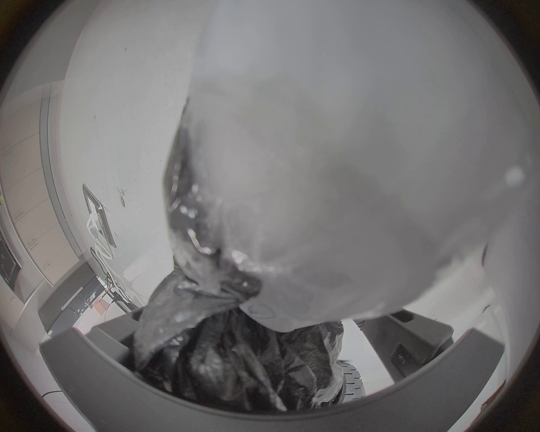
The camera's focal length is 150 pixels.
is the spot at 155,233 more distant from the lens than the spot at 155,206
yes
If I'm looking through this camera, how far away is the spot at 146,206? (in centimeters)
12.8 centimeters
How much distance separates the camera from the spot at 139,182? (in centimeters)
11.5 centimeters
